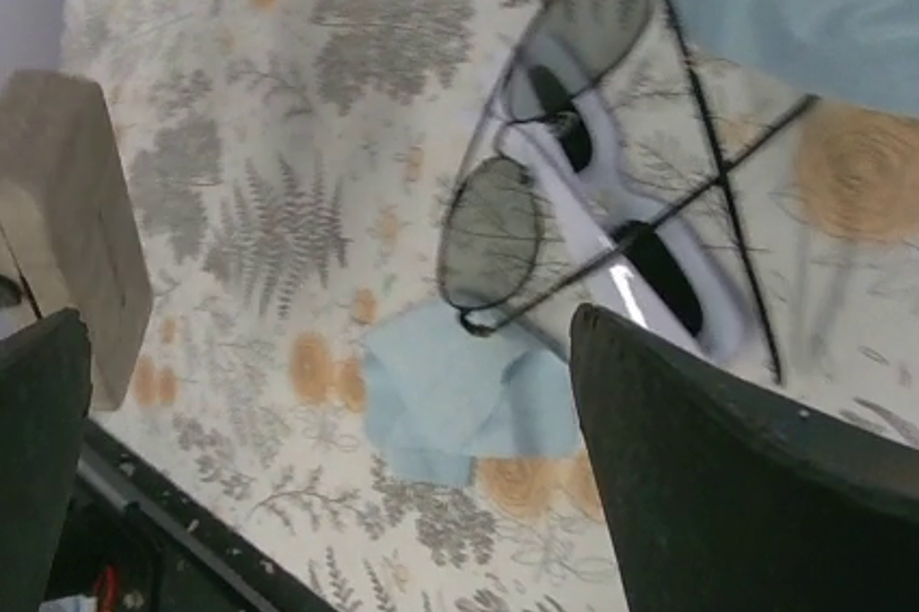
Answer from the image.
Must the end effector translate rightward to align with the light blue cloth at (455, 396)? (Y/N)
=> Y
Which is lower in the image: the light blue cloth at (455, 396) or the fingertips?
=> the light blue cloth at (455, 396)
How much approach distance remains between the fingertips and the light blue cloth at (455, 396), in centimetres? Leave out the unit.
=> 9
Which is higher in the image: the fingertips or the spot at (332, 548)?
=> the fingertips
